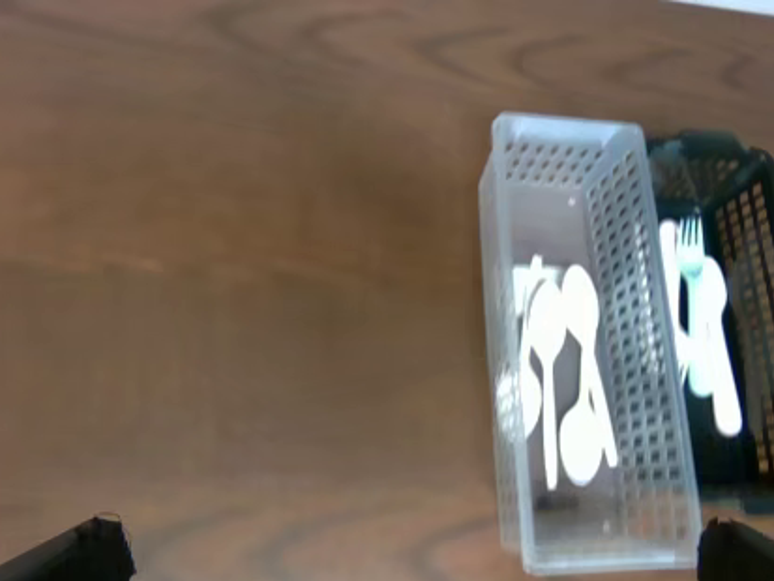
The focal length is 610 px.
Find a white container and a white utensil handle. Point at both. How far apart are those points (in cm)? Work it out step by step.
White container: pixel (566, 207), depth ≈ 57.2 cm
White utensil handle: pixel (726, 403), depth ≈ 52.9 cm
Offset in the image plane ≈ 22.2 cm
Depth offset = 57.2 − 52.9 = 4.3 cm
Straight-line distance = √(offset in the image plane² + depth offset²) = √(22.2² + 4.3²) = 22.6 cm
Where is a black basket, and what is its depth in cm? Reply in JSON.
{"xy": [771, 467], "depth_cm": 50.0}
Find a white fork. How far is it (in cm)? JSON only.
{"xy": [692, 253], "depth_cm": 55.3}
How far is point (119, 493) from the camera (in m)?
0.439
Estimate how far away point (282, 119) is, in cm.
54.8
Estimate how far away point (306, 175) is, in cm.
53.6
